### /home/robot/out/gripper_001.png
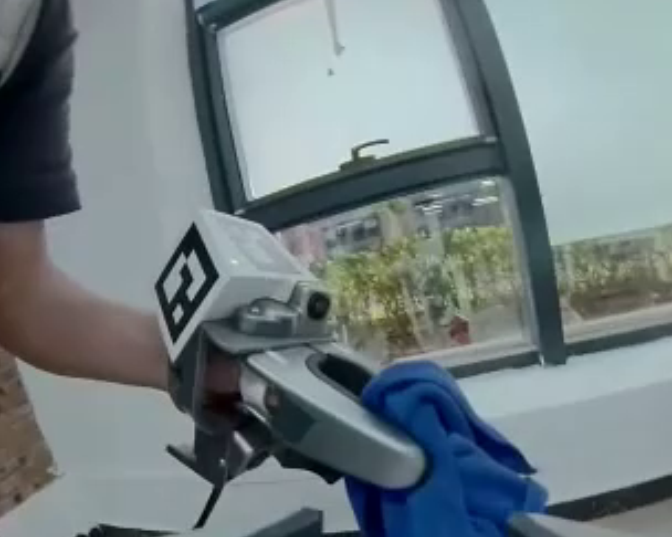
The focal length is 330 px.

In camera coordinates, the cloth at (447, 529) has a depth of 9cm.
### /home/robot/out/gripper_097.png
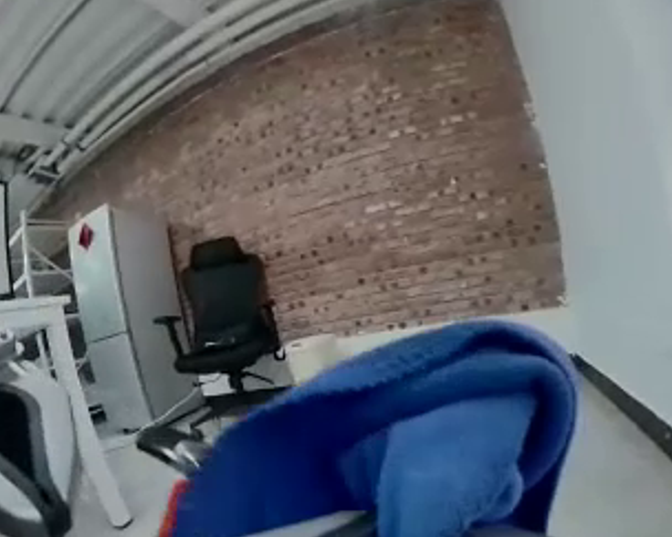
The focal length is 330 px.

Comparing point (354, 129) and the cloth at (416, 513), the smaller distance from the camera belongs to the cloth at (416, 513).
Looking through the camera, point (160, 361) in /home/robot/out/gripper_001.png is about 23cm away.
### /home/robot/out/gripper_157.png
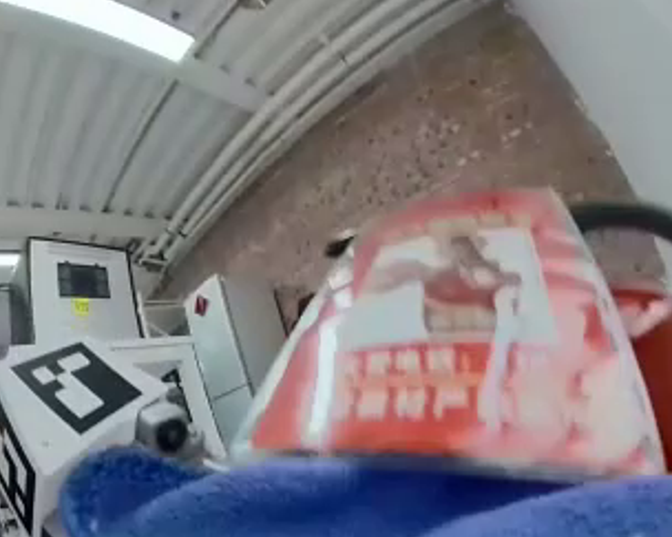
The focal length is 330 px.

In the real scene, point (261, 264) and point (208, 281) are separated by 64cm, point to point.
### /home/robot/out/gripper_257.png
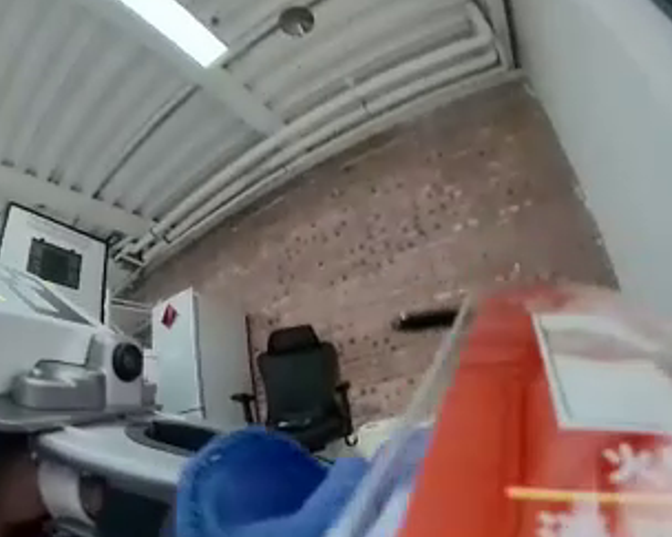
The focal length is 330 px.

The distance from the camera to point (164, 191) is 347cm.
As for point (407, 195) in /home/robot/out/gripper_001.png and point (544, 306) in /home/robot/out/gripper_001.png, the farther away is point (407, 195) in /home/robot/out/gripper_001.png.
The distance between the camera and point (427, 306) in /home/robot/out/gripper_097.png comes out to 188cm.
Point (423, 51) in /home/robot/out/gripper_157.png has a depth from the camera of 227cm.
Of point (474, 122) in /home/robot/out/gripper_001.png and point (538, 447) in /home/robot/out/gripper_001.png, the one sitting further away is point (474, 122) in /home/robot/out/gripper_001.png.
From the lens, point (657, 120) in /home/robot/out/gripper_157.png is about 82cm away.
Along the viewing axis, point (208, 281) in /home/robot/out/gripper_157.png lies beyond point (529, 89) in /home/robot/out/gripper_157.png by 79cm.
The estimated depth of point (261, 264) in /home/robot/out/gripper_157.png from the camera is 312cm.
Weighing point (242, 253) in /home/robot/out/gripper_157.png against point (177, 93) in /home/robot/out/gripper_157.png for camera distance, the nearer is point (177, 93) in /home/robot/out/gripper_157.png.
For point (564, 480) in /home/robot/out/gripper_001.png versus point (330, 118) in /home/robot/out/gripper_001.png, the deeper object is point (330, 118) in /home/robot/out/gripper_001.png.
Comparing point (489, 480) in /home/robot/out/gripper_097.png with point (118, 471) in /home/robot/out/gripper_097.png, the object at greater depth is point (118, 471) in /home/robot/out/gripper_097.png.
